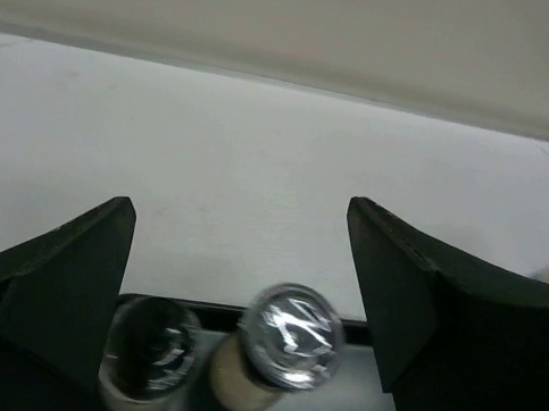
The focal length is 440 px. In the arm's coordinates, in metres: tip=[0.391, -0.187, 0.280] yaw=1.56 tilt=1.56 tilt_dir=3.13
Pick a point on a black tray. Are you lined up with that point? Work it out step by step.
Black tray: pixel (354, 399)
Spot straight below the gripper: (170, 339)
Error right in the image ≈ 0.177 m
Error up in the image ≈ -0.003 m
Image right, in the arm's axes = (cos(yaw), sin(yaw)) = (cos(1.56), sin(1.56)) = (0.011, 1.000)
Image up, in the arm's axes = (-sin(yaw), cos(yaw)) = (-1.000, 0.011)
Move = error right * image right + error up * image up = 0.177 * (0.011, 1.000) + (-0.003) * (-1.000, 0.011) = (0.005, 0.177) m
Goal = tip + move = (0.391, -0.187) + (0.005, 0.177) = (0.396, -0.010) m
Length of the move = sqrt(0.005^2 + 0.177^2) = 0.177 m
Lined up (within 0.02 m)? 0.177 >= 0.02, so no
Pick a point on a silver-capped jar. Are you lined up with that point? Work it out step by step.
Silver-capped jar: pixel (282, 351)
Spot straight below the gripper: (170, 339)
Error right in the image ≈ 0.063 m
Error up in the image ≈ -0.006 m
Image right, in the arm's axes = (cos(yaw), sin(yaw)) = (cos(1.56), sin(1.56)) = (0.011, 1.000)
Image up, in the arm's axes = (-sin(yaw), cos(yaw)) = (-1.000, 0.011)
Move = error right * image right + error up * image up = 0.063 * (0.011, 1.000) + (-0.006) * (-1.000, 0.011) = (0.007, 0.063) m
Goal = tip + move = (0.391, -0.187) + (0.007, 0.063) = (0.398, -0.124) m
Length of the move = sqrt(0.007^2 + 0.063^2) = 0.063 m
Lined up (within 0.02 m)? 0.063 >= 0.02, so no
